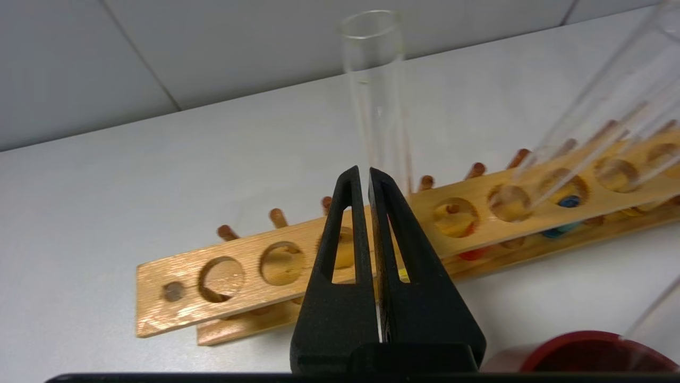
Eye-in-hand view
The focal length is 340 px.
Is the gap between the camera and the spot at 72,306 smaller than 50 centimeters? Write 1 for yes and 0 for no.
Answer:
1
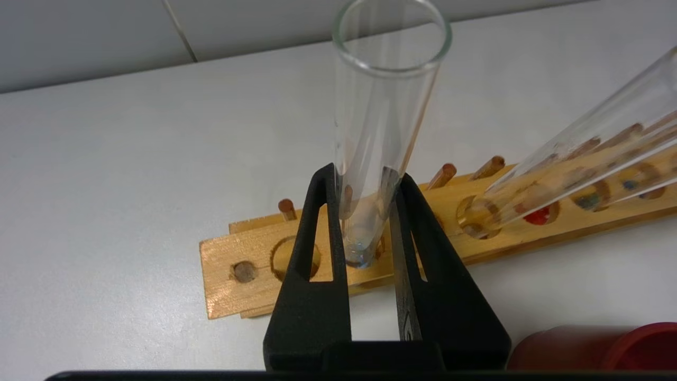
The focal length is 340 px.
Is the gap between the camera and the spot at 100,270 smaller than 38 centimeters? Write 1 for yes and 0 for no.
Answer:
1
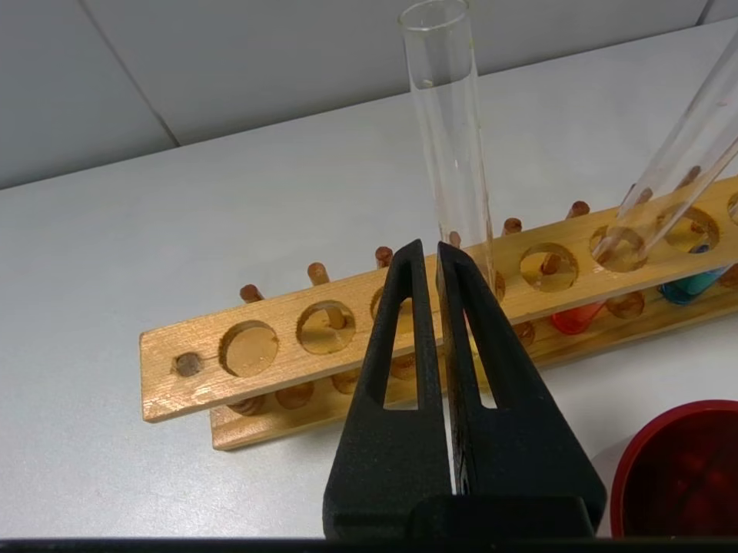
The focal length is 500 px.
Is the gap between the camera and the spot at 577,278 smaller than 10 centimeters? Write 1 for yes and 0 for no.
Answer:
0
